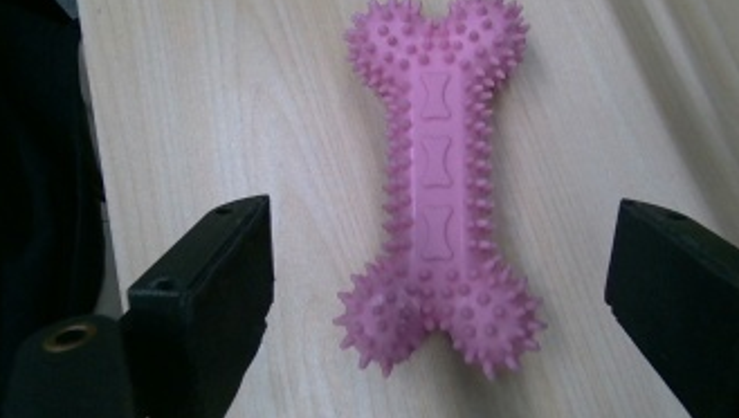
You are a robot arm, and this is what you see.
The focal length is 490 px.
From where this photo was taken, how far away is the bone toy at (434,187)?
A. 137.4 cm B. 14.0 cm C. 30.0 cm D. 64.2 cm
B.
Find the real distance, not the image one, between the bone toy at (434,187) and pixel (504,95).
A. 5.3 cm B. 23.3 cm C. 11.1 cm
A.
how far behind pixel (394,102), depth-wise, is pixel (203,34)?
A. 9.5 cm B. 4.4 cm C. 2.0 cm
B.
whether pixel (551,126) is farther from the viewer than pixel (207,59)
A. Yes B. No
B.
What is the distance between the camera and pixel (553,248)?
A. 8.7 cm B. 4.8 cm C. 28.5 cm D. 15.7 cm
D.
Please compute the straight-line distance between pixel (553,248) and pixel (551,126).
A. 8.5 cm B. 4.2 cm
B.
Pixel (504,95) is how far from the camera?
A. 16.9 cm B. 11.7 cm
A.
